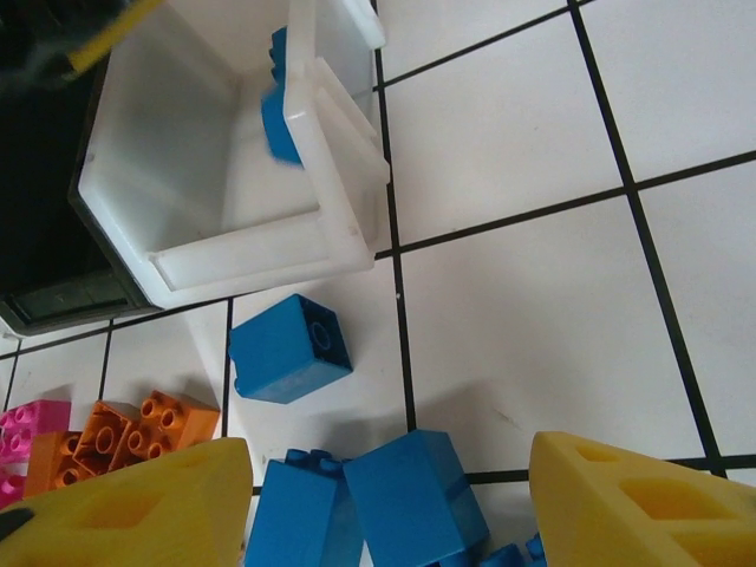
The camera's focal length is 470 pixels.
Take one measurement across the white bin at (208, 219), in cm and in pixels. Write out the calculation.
Actual size ≈ 13.5 cm
Edges: (86, 154), (380, 154)
Size in the image = 380 - 86 = 294 px
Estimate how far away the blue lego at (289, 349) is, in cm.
20.3
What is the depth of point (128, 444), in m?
0.22
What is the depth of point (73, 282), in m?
0.25
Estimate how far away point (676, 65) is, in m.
0.19
